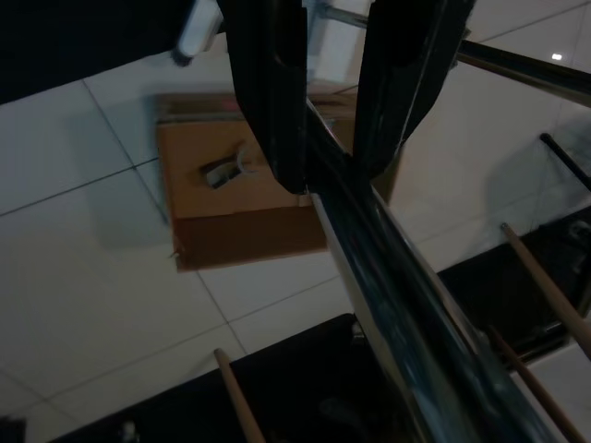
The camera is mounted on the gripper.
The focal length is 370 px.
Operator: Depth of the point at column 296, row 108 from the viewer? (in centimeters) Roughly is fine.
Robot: 7 cm
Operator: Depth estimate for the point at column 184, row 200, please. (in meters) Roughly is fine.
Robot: 0.72 m
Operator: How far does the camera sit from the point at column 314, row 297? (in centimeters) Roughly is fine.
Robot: 104 cm
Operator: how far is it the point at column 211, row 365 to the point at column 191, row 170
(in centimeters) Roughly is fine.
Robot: 62 cm
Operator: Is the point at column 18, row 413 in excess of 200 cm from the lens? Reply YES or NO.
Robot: NO
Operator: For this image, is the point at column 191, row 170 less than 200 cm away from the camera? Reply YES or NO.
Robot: YES
